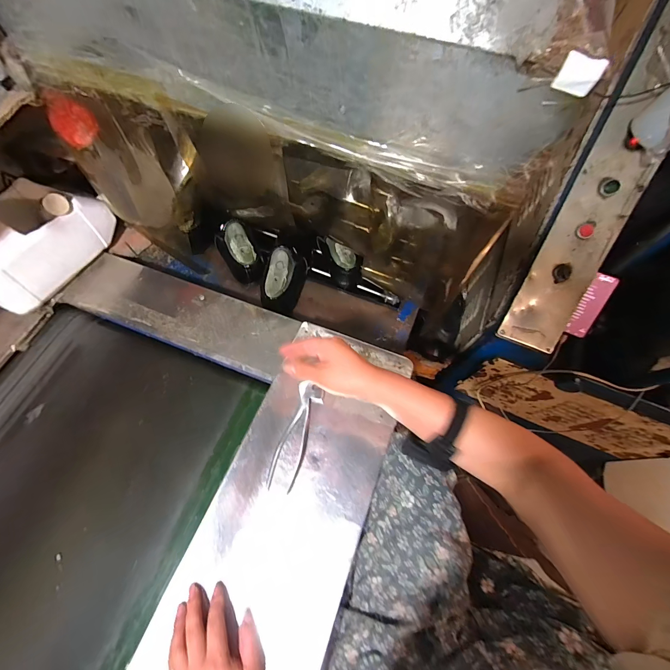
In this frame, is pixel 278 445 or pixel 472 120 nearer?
pixel 472 120

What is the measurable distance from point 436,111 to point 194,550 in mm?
622

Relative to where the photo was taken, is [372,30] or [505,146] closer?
[372,30]

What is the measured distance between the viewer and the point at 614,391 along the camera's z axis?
2.555ft

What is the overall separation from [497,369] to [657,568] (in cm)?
72.1

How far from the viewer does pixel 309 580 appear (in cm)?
46.4

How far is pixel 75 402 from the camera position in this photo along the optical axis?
582 millimetres

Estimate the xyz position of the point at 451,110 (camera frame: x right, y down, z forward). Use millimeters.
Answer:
(118, -227, 329)

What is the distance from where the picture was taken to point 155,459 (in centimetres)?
53.7

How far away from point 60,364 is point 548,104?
0.828m

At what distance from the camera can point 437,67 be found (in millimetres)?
298

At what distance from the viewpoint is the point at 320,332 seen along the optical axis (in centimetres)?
61.8

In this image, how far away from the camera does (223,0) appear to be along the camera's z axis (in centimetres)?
31.2

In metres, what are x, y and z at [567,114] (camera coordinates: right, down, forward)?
(0.211, -0.200, 0.295)

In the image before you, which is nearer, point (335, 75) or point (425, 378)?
point (335, 75)

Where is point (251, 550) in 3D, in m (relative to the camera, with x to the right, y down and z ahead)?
(-0.121, 0.313, 0.472)

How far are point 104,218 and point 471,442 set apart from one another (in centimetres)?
80.3

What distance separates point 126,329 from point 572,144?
1.047 m

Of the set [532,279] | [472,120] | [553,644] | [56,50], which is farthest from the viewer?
[532,279]

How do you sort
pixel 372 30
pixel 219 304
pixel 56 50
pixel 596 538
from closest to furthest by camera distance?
pixel 596 538, pixel 372 30, pixel 56 50, pixel 219 304

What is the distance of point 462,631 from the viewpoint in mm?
401

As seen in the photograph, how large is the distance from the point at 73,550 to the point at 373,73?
0.740m

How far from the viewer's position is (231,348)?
23.82 inches
